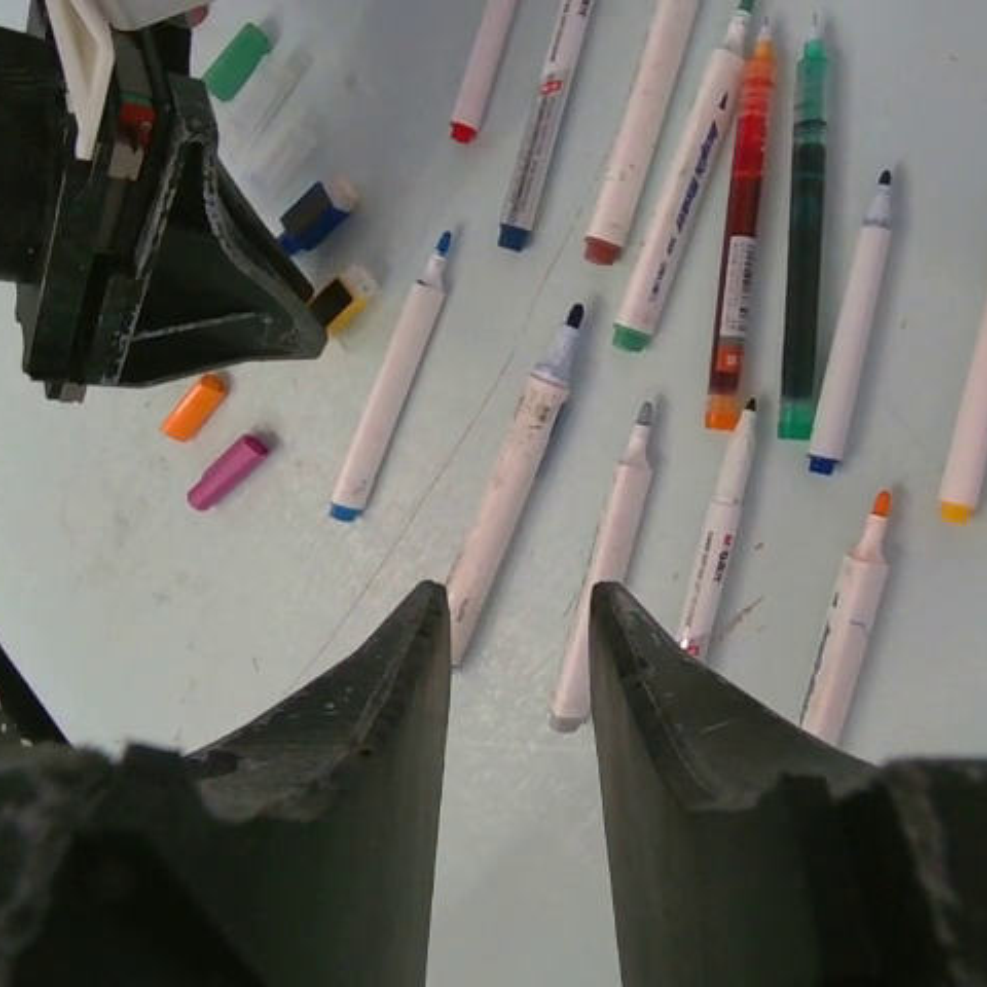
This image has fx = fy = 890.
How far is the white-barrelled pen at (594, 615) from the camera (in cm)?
29.1
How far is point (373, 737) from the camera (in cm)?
8.3
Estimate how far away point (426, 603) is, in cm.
13.4
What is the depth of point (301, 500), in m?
0.35
